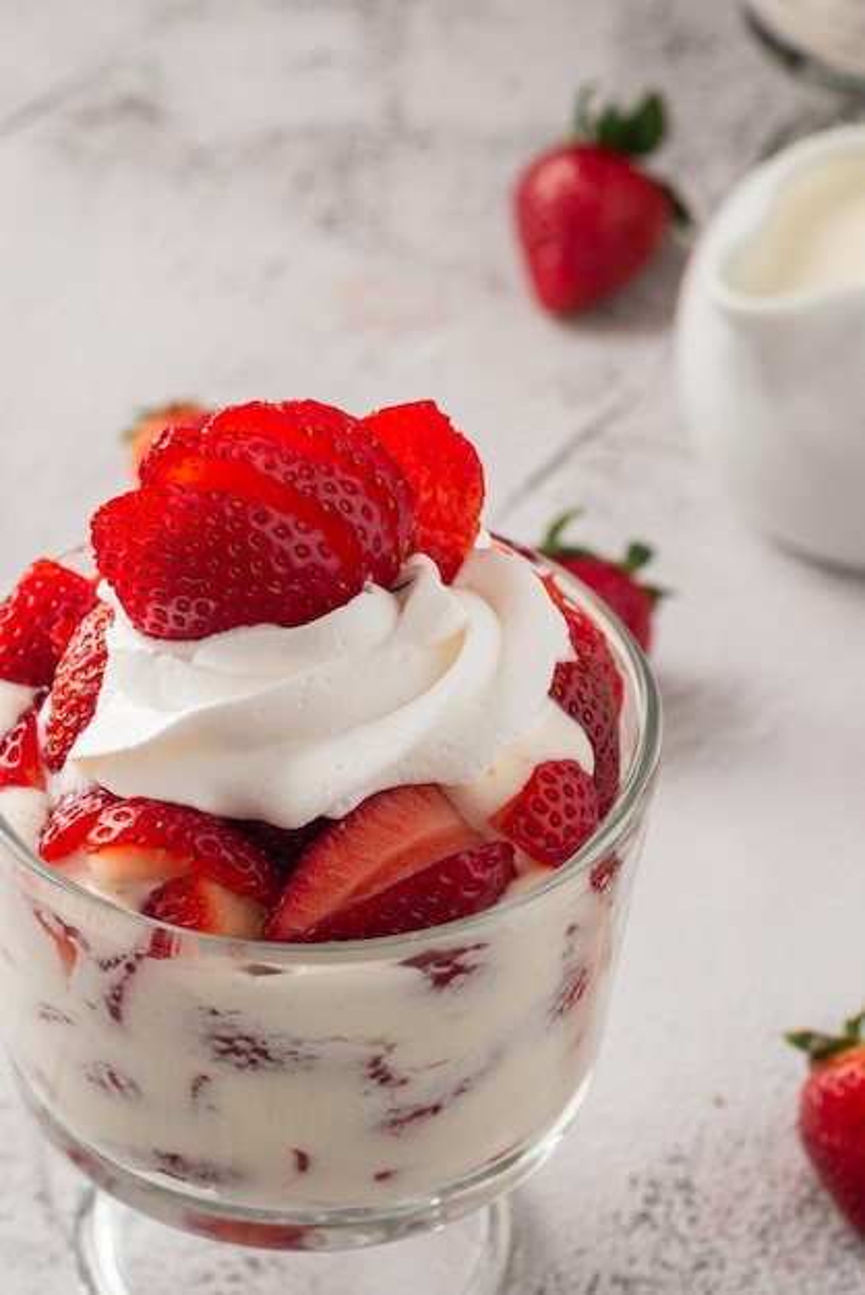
For the strawberry at <253, 522> versus pixel <388, 123>, closer to the camera is the strawberry at <253, 522>.
For pixel <284, 642> versus the whole strawberry at <594, 205>, closer to the camera is pixel <284, 642>.
For the whipped cream swirl versus pixel <777, 209>, closer to the camera is the whipped cream swirl.
The image puts the sliced strawberry at <222, 561> at a depth of 0.368 m.
The sliced strawberry at <222, 561> lies at a distance from the whipped cream swirl at <332, 696> of about 0.021 m.
The distance between the lens and pixel <431, 902> is 0.356 m.
Straight-line distance, the whole strawberry at <594, 205> to the strawberry at <253, 522>: 0.295 m.
